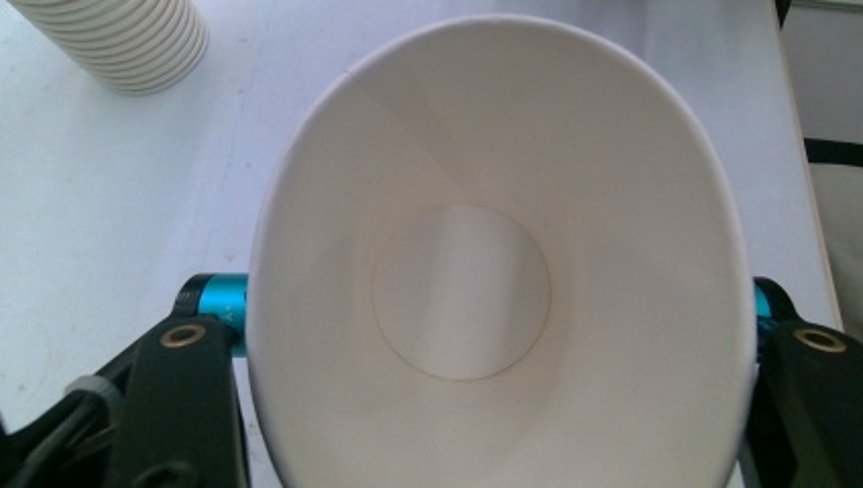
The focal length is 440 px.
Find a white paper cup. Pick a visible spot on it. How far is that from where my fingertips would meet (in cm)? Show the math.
Where the fingertips would meet: pixel (469, 273), depth ≈ 11.4 cm
White paper cup: pixel (499, 267), depth ≈ 12.4 cm
Forward = object depth − fingertip depth = 12.4 − 11.4 = 1.0 cm
Right of the fingertips ≈ 0.9 cm
Down from the fingertips ≈ -0.1 cm
Distance = √(forward² + right² + down²) = √(1.0² + 0.9² + (-0.1)²) = 1.3 cm
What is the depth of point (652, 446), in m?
0.078
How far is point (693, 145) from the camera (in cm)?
8.1
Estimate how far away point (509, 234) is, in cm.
12.5
